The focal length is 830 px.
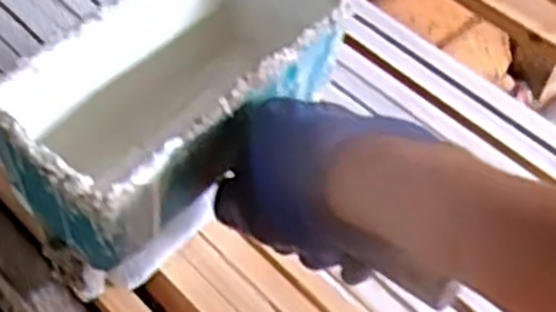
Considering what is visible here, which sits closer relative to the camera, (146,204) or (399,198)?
(399,198)

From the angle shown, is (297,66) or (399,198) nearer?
(399,198)

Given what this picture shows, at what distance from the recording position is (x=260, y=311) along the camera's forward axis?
508mm

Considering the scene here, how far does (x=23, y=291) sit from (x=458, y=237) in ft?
1.04

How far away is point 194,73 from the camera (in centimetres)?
51.7

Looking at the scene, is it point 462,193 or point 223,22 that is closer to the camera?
point 462,193

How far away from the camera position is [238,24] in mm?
516

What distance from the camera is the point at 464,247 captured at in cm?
30.9

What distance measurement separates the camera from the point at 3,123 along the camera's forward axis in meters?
0.39

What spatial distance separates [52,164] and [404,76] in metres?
0.35

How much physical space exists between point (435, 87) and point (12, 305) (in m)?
0.35

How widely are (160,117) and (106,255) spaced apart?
0.13 metres

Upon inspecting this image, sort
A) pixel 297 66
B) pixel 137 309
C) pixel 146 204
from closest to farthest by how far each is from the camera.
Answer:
pixel 146 204
pixel 297 66
pixel 137 309

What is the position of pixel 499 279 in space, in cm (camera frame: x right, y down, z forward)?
(7.8, 4.4, 29.9)

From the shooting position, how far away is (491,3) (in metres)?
0.76

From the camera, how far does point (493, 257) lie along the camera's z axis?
29.9 centimetres

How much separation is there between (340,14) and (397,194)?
152 mm

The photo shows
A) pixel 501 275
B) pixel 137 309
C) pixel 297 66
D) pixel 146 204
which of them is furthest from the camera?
pixel 137 309

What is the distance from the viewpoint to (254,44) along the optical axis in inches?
20.48

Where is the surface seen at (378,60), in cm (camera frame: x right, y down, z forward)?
(7.9, -7.6, 66.8)

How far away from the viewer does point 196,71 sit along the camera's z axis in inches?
20.33

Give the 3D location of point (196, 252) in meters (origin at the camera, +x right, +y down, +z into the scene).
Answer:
(-0.053, 0.063, 0.535)

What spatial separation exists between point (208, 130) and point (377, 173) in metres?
0.10
